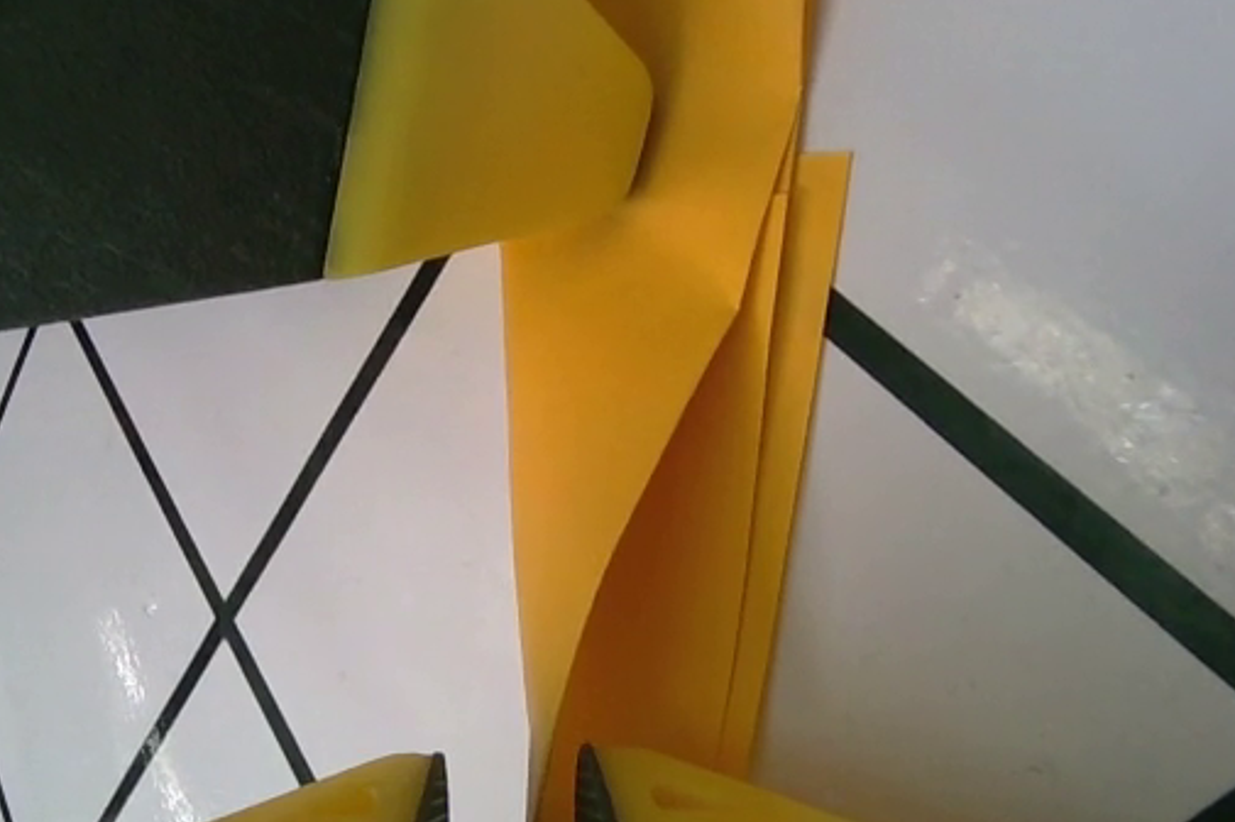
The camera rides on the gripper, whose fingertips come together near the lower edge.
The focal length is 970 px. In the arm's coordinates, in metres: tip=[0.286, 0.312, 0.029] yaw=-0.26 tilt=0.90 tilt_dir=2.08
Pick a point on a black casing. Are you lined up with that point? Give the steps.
Black casing: at (79, 69)
Where the gripper would land if lowered straight down: (625, 771)
Offset right in the image: about -0.008 m
Offset up in the image: about 0.062 m
Image right, in the arm's axes = (cos(yaw), sin(yaw)) = (cos(-0.26), sin(-0.26)) = (0.966, -0.257)
Image up, in the arm's axes = (-sin(yaw), cos(yaw)) = (0.257, 0.966)
Move = offset right * image right + offset up * image up = -0.008 * (0.966, -0.257) + 0.062 * (0.257, 0.966) = (0.008, 0.062) m
Target = tip + move = (0.286, 0.312) + (0.008, 0.062) = (0.294, 0.374) m
Distance to move = sqrt(0.008^2 + 0.062^2) = 0.063 m
Lined up (within 0.02 m)? 0.063 >= 0.02, so no
